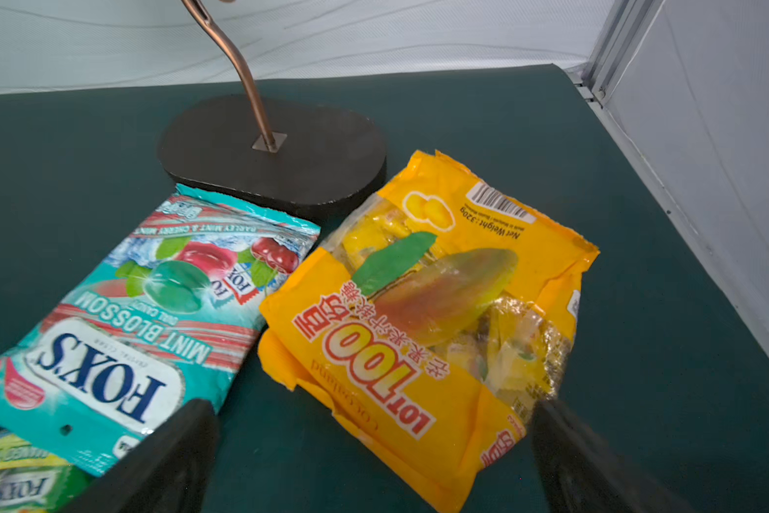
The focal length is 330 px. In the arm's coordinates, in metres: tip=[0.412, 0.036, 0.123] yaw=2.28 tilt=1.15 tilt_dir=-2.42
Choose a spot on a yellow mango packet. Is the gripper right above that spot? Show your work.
Yellow mango packet: pixel (424, 317)
Spot straight below the gripper: (372, 458)
Offset right in the image ≈ 0.028 m
Offset up in the image ≈ 0.057 m
Image right, in the arm's axes = (cos(yaw), sin(yaw)) = (cos(2.28), sin(2.28)) = (-0.651, 0.759)
Image up, in the arm's axes = (-sin(yaw), cos(yaw)) = (-0.759, -0.651)
Move = offset right × image right + offset up × image up = 0.028 × (-0.651, 0.759) + 0.057 × (-0.759, -0.651) = (-0.061, -0.016) m
Target = tip + move = (0.412, 0.036) + (-0.061, -0.016) = (0.351, 0.020) m
Distance to move = √((-0.061)² + (-0.016)²) = 0.063 m
Lined up (within 0.02 m)? 0.063 ≥ 0.02, so no
